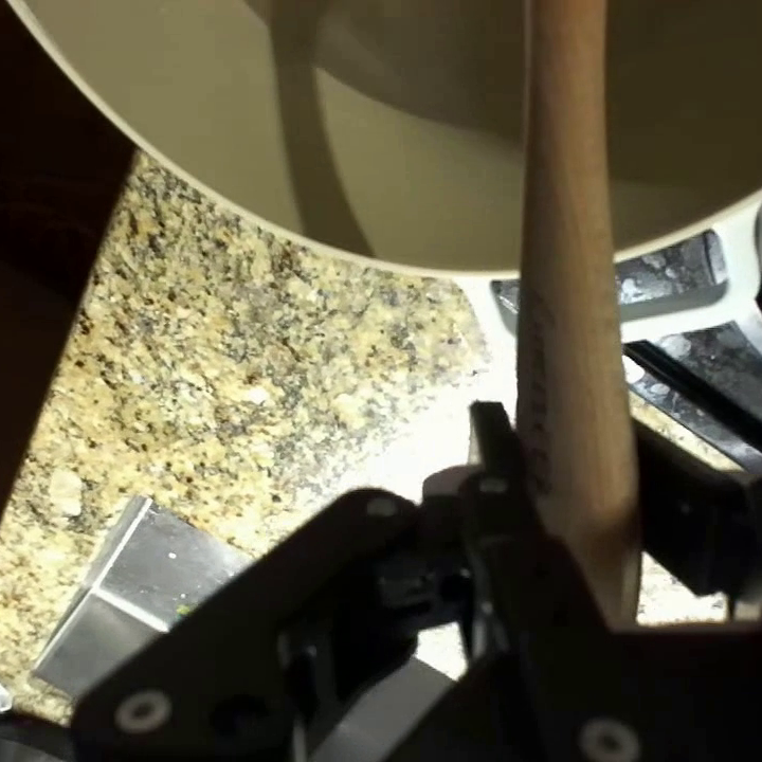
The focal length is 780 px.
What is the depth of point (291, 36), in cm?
26.5
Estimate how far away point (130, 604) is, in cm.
110.0
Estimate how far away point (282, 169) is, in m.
0.235
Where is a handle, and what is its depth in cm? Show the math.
Position in the image: (570, 379)
Edge pixels: (519, 315), (616, 309)
Size in pixels = sqrt((616 - 519)^2 + (315 - 309)^2) = 97 px
True size: about 1.8 cm
Distance = focal length * true size / size in pixels = 780 * 1.8 / 97 = 14.5 cm
